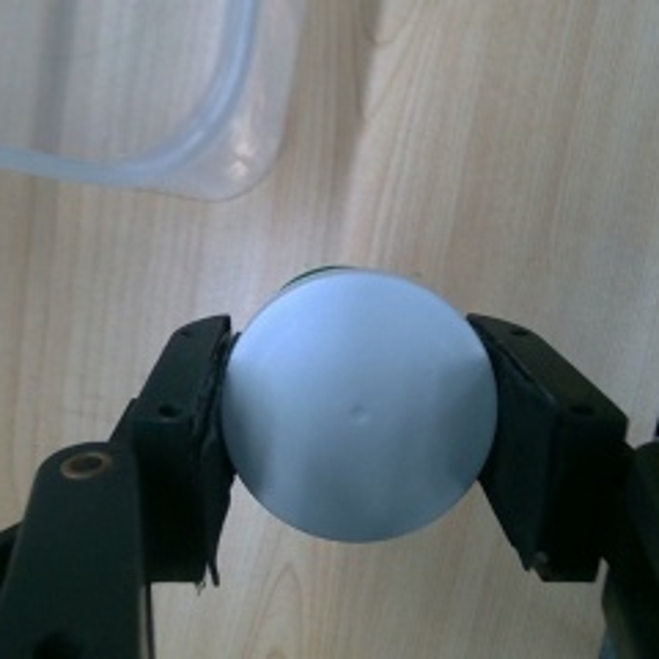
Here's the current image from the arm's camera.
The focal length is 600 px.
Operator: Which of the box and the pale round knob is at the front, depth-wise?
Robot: pale round knob
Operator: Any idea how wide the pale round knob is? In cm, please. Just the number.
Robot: 4.0
